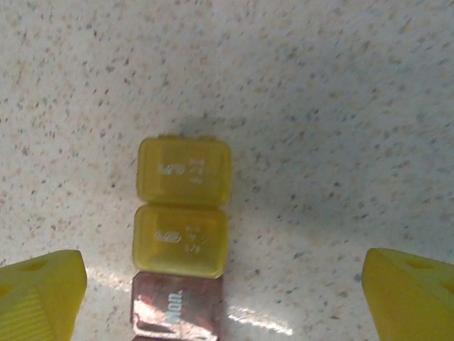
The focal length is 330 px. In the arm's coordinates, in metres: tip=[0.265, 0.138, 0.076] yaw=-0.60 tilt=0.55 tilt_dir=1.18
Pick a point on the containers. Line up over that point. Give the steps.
Containers: at (181, 236)
Where the gripper would land: (239, 226)
Offset right in the image ≈ -0.022 m
Offset up in the image ≈ -0.001 m
Image right, in the arm's axes = (cos(yaw), sin(yaw)) = (cos(-0.60), sin(-0.60)) = (0.825, -0.565)
Image up, in the arm's axes = (-sin(yaw), cos(yaw)) = (0.565, 0.825)
Move = offset right × image right + offset up × image up = -0.022 × (0.825, -0.565) + (-0.001) × (0.565, 0.825) = (-0.019, 0.012) m
Goal = tip + move = (0.265, 0.138) + (-0.019, 0.012) = (0.246, 0.150) m
Distance to move = √((-0.019)² + 0.012²) = 0.022 m
Lined up to begin with (within 0.02 m)? 0.022 ≥ 0.02, so no
